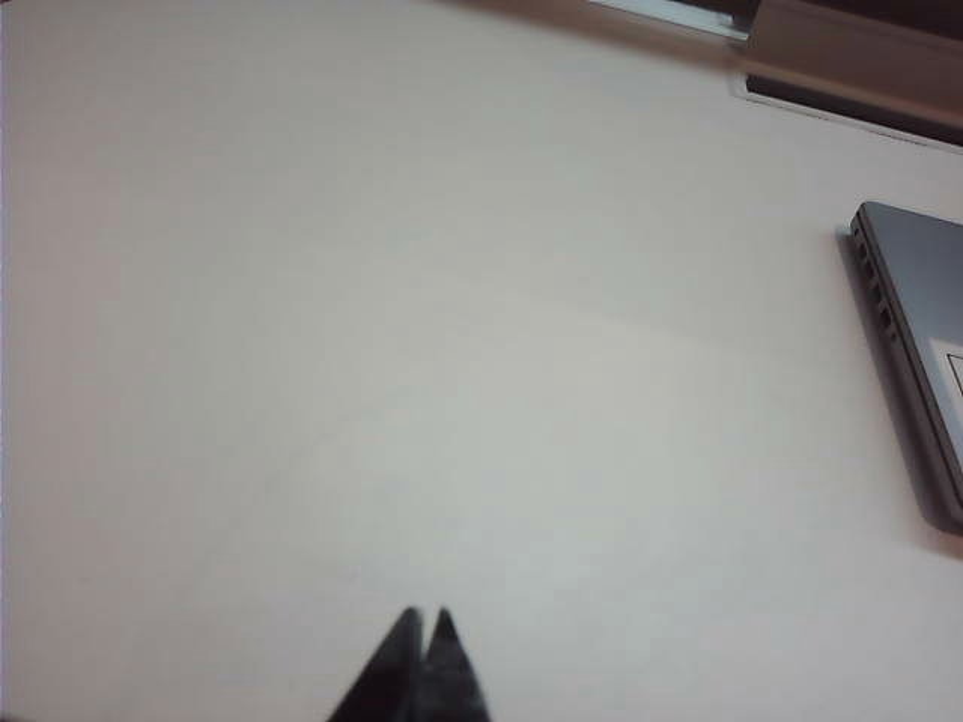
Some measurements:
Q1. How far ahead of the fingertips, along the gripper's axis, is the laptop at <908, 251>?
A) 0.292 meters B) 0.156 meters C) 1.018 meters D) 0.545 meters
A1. A

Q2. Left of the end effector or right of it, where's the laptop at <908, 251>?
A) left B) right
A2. B

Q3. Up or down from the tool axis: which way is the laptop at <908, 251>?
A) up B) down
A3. B

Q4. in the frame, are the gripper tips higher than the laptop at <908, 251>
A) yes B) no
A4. B

